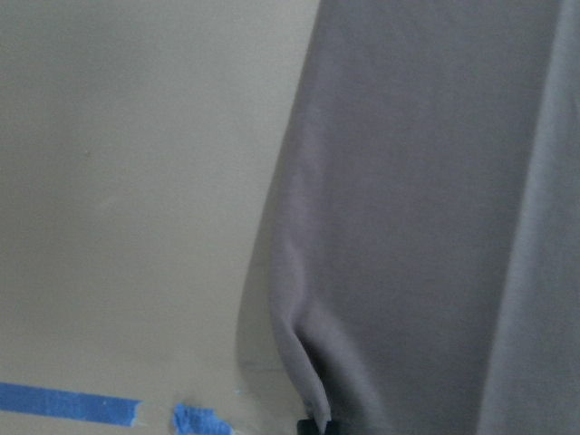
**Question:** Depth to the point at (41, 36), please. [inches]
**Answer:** It's 6.4 in away.

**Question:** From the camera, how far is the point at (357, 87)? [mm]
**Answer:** I'd estimate 178 mm.

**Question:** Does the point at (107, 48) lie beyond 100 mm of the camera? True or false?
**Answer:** True.

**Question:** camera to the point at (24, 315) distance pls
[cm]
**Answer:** Close to 15.7 cm.

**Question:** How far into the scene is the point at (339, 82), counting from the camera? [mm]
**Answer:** Roughly 177 mm from the viewpoint.

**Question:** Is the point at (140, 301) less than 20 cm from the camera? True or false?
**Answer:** True.

